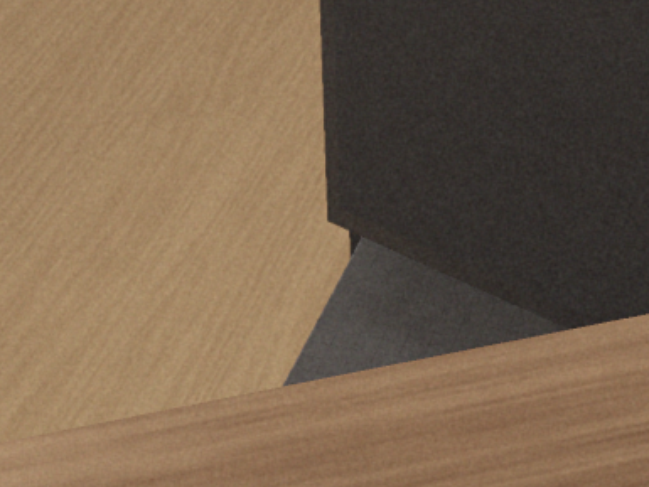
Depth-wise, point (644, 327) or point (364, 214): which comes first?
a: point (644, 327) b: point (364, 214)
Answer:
a
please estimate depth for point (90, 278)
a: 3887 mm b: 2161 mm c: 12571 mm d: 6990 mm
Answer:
b
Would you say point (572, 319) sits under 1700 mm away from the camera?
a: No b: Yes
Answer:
b
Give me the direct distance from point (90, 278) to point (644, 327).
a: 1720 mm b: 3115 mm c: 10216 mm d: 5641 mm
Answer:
a
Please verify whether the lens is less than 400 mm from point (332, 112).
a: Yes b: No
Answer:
b
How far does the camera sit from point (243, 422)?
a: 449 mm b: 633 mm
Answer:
a
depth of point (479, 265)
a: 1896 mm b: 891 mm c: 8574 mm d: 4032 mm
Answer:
b
